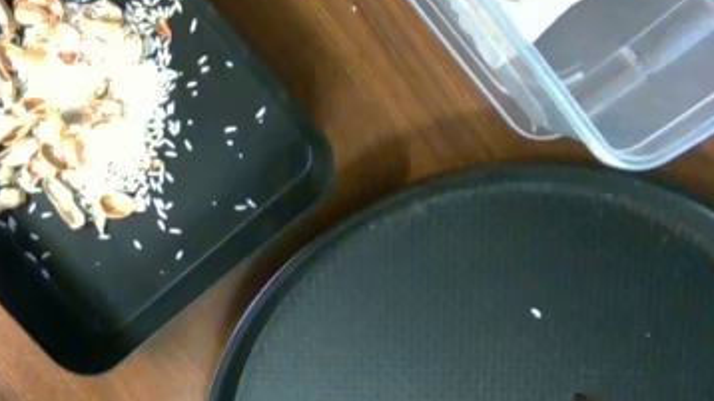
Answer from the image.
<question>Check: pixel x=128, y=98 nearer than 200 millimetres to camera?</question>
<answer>No.</answer>
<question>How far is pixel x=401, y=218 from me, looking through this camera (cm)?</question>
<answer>I'd say 36.5 centimetres.</answer>
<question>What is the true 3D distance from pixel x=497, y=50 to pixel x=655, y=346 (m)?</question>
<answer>approx 0.192 metres</answer>
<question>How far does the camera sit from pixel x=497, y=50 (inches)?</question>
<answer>Roughly 13.6 inches.</answer>
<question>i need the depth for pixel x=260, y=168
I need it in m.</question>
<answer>About 0.355 metres.</answer>
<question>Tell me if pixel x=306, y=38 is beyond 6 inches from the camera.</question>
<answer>Yes.</answer>
